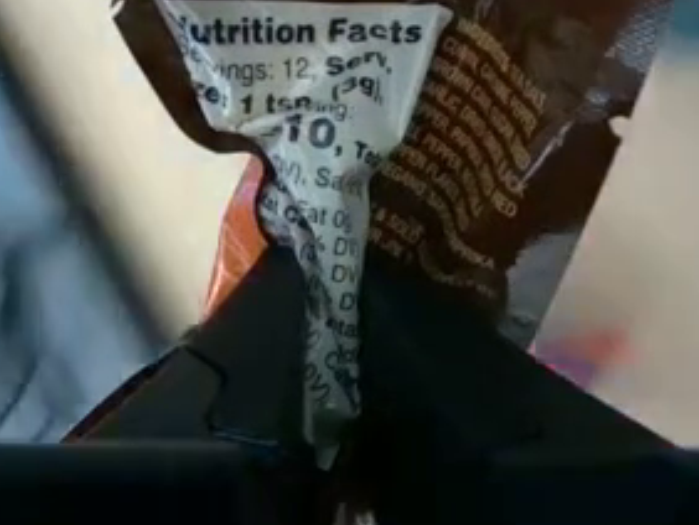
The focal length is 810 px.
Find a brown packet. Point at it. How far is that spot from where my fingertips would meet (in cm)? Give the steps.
Where the fingertips would meet: at (319, 285), depth ≈ 11.0 cm
Brown packet: at (395, 38), depth ≈ 8.6 cm
Ahead = object depth − fingertip depth = 8.6 − 11.0 = -2.4 cm
Right of the fingertips ≈ 0.6 cm
Down from the fingertips ≈ -3.0 cm
Straight-line distance = √(ahead² + right² + down²) = √((-2.4)² + 0.6² + (-3.0)²) = 3.9 cm
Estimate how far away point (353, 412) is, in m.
0.085
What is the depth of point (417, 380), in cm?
7.1
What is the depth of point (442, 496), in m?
0.065
